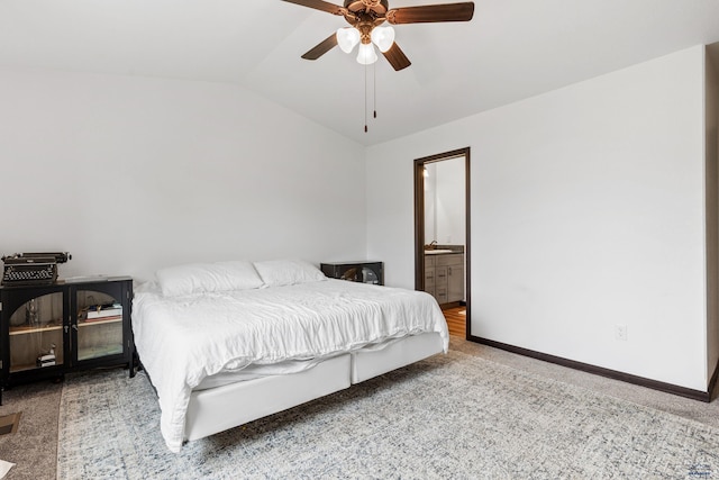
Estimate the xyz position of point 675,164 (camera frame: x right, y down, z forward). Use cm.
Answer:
(215, -51, 253)

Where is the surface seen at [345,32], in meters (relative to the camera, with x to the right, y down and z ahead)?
(-0.08, -1.16, 2.08)

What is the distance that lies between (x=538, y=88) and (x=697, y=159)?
1.26m

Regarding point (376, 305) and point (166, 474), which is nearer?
point (166, 474)

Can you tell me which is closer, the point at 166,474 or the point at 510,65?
the point at 166,474

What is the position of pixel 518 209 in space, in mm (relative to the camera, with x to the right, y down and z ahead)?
(1477, -282, 3457)

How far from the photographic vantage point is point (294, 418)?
229 cm

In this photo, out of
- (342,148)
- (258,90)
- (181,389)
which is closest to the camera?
(181,389)

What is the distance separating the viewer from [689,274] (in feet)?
8.18

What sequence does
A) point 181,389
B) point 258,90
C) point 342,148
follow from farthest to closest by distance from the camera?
point 342,148
point 258,90
point 181,389

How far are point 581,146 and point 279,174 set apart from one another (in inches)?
121

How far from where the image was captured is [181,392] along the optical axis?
1.70 m

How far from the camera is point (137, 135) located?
3.49 m

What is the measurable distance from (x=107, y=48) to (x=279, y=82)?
1491 mm

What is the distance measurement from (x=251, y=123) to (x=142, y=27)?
1.54 m

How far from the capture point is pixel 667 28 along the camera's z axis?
2.33m

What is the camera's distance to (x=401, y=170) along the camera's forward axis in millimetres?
4680

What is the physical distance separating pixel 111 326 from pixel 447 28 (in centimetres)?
346

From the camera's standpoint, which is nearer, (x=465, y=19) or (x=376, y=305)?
(x=465, y=19)

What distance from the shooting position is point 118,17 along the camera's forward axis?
253cm

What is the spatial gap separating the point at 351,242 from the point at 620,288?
308 centimetres

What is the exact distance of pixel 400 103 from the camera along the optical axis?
152 inches

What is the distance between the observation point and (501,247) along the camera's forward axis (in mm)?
3611
